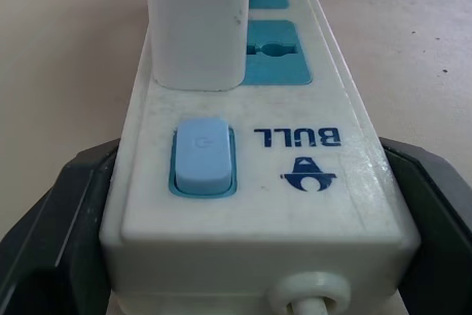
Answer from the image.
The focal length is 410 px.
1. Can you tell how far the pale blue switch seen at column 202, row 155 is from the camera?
Roughly 7.7 centimetres.
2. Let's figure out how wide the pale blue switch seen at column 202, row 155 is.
Roughly 1.2 centimetres.
